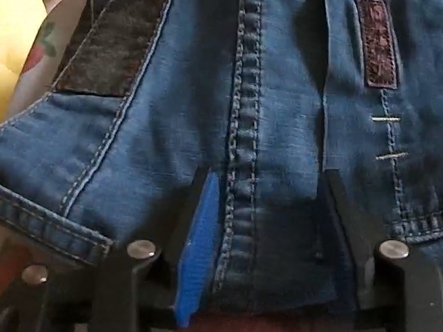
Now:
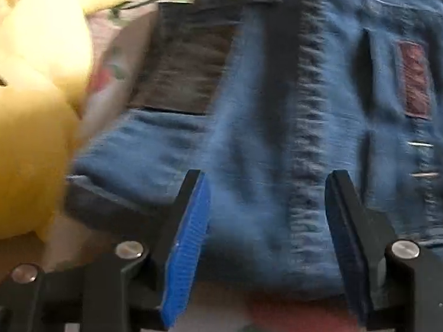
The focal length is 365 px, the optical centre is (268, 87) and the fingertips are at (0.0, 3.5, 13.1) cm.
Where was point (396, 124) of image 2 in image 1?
[355, 96]
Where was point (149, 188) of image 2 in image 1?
[53, 183]
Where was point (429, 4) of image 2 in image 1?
out of view
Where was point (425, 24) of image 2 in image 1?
out of view
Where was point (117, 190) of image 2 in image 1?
[18, 185]
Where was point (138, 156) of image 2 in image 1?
[46, 146]
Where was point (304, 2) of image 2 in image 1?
out of view
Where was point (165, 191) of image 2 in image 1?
[70, 187]
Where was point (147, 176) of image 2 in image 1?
[53, 169]
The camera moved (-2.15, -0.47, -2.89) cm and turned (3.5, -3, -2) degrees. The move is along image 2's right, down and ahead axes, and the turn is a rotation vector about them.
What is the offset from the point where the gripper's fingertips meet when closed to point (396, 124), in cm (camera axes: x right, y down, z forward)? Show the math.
Match in image 1: (355, 96)
Lens distortion: too large to triangulate
Estimated depth ≈ 17.9 cm
Right of the camera ≈ 6.6 cm
Down from the camera ≈ 1.9 cm
From the fingertips = (right, down, depth) - fingertips = (6.6, 1.9, 17.9) - (0.0, 3.5, 13.1) = (6.6, -1.6, 4.8) cm
Between the fingers? no
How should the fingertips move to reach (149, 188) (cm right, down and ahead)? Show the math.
Match in image 1: (53, 183)
Lens distortion: too large to triangulate
Estimated depth ≈ 13.6 cm
Right of the camera ≈ -4.7 cm
Down from the camera ≈ 4.0 cm
From the fingertips = (right, down, depth) - fingertips = (-4.7, 4.0, 13.6) - (0.0, 3.5, 13.1) = (-4.7, 0.5, 0.5) cm
Between the fingers? maybe
